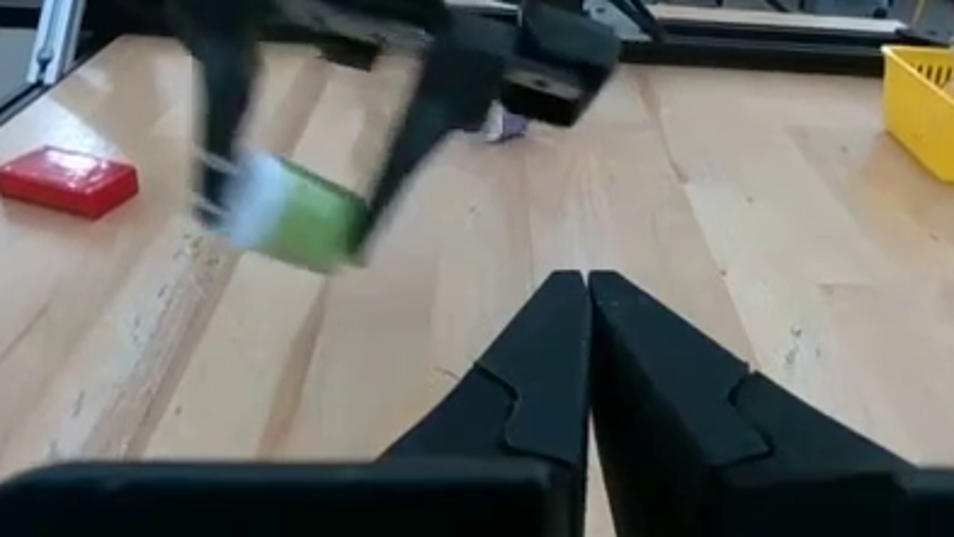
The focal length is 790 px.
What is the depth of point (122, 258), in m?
0.37
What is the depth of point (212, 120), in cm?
24.0
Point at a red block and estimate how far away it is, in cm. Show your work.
Position in the image: (74, 183)
Edge pixels: (4, 165), (131, 196)
Apparent span = √((131 - 4)² + (196 - 165)²) = 131 px
True span ≈ 6.7 cm
Distance = focal length · true span / apparent span = 790 · 6.7 / 131 = 40.4 cm
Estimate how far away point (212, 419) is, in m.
0.28
